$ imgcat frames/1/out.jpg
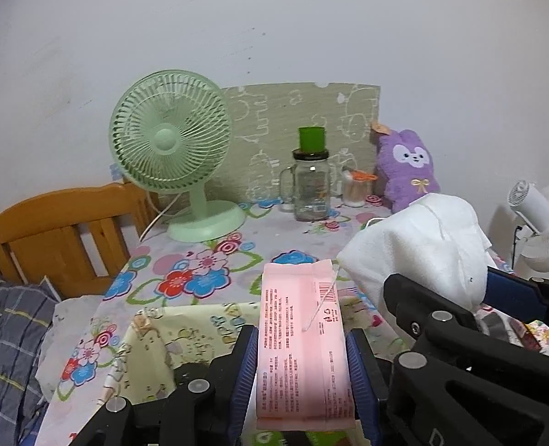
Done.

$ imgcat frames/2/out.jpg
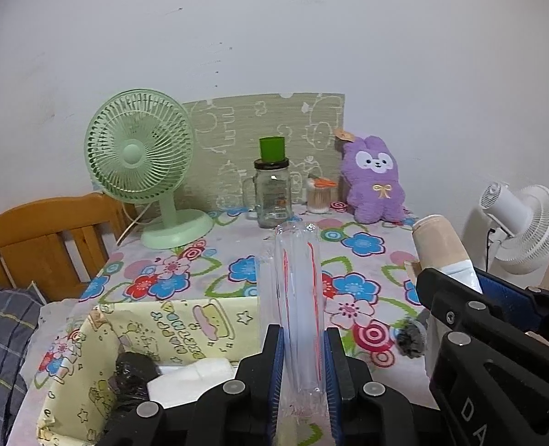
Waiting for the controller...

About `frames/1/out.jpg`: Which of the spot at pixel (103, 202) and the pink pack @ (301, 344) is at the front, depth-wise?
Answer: pink pack @ (301, 344)
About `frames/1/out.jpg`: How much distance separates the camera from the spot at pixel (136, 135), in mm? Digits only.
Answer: 404
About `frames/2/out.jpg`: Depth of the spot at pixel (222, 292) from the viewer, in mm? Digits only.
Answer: 413
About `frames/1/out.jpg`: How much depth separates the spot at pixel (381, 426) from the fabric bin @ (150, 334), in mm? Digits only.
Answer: 166
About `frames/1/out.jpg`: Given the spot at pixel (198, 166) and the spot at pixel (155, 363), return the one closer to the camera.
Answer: spot at pixel (155, 363)
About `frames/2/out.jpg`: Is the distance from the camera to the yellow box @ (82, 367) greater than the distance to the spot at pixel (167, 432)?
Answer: Yes.
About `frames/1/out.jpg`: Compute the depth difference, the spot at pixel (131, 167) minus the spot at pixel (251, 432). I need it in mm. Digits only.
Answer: 265
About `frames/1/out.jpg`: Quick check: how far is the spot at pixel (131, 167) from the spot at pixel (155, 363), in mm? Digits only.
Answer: 344
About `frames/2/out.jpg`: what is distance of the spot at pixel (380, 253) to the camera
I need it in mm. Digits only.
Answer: 476
